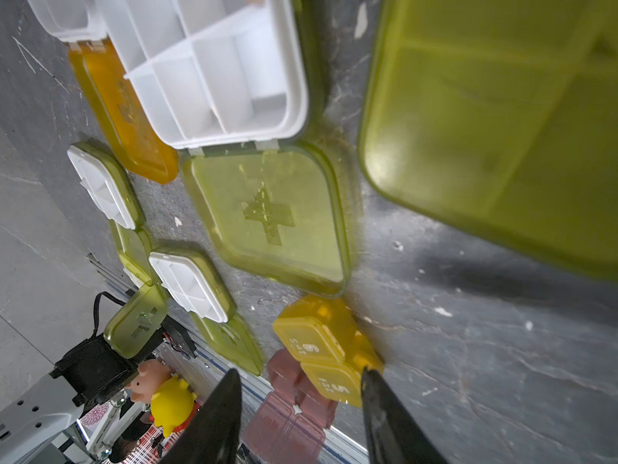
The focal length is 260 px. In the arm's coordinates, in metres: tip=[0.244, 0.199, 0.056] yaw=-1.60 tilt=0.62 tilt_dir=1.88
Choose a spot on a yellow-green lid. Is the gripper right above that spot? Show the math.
Yellow-green lid: at (134, 323)
Where the gripper would land: (367, 284)
Gap right in the picture ≈ -0.236 m
Gap up in the picture ≈ -0.162 m
Picture right, in the arm's axes = (cos(yaw), sin(yaw)) = (cos(-1.60), sin(-1.60)) = (-0.029, -1.000)
Picture up, in the arm's axes = (-sin(yaw), cos(yaw)) = (1.000, -0.029)
Move = gap right * picture right + gap up * picture up = -0.236 * (-0.029, -1.000) + (-0.162) * (1.000, -0.029) = (-0.155, 0.241) m
Target = tip + move = (0.244, 0.199) + (-0.155, 0.241) = (0.089, 0.440) m
Length of the move = sqrt((-0.155)^2 + 0.241^2) = 0.287 m
Lined up (within 0.02 m)? 0.287 >= 0.02, so no
